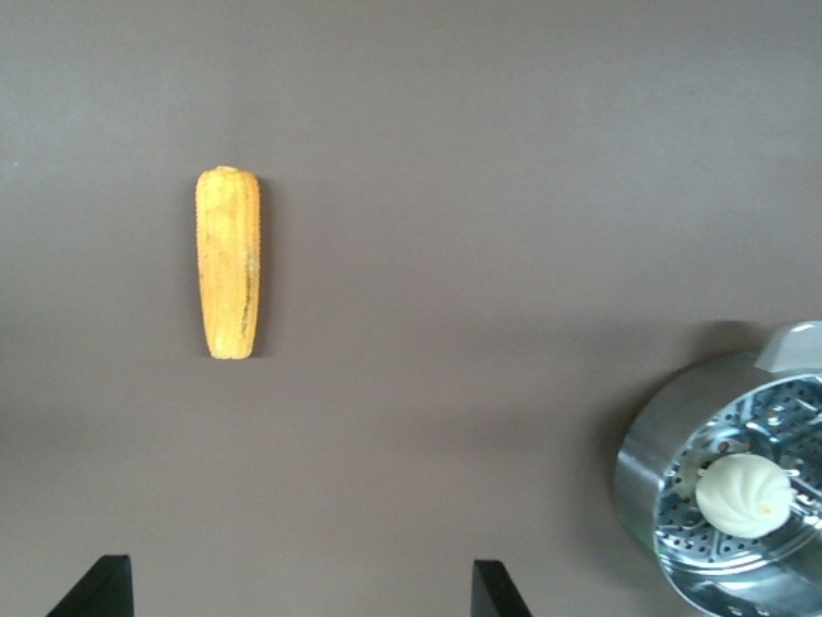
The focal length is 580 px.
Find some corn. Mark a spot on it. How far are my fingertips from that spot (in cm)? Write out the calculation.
Where the fingertips would meet: at (307, 574), depth ~ 16.4 cm
Corn: at (227, 191), depth ~ 44.5 cm
Forward = object depth - fingertip depth = 44.5 - 16.4 = 28.1 cm
Right of the fingertips ~ -8.0 cm
Down from the fingertips ~ -19.1 cm
Distance = sqrt(forward**2 + right**2 + down**2) = sqrt(28.1**2 + (-8.0)**2 + (-19.1)**2) = 34.9 cm
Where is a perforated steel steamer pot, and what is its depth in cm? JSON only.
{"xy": [699, 401], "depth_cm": 47.6}
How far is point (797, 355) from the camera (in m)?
0.455
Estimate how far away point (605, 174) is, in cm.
48.3
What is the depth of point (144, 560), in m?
0.575
